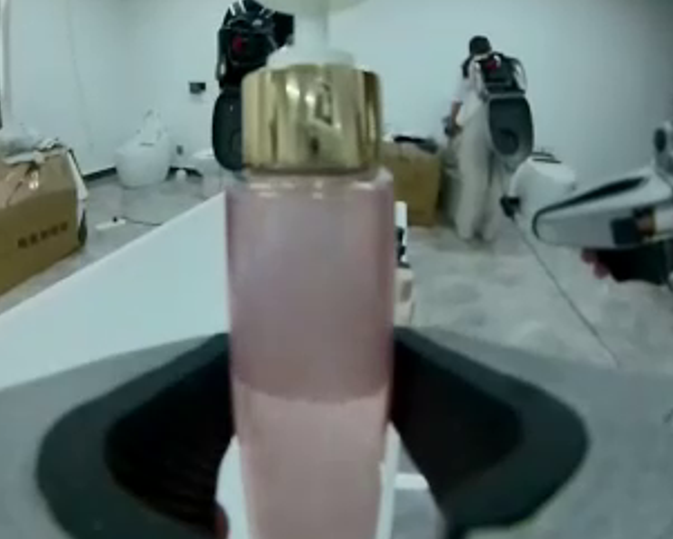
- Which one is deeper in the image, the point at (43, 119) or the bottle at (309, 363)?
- The point at (43, 119) sits farther back.
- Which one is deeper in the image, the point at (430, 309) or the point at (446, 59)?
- The point at (446, 59) sits farther back.
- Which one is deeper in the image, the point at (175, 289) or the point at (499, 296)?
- The point at (499, 296) sits farther back.
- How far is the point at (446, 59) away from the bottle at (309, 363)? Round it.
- Looks like 3.2m.
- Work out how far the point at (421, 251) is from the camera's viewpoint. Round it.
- About 2.2m from the camera.
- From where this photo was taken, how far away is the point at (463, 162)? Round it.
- 2.2m.
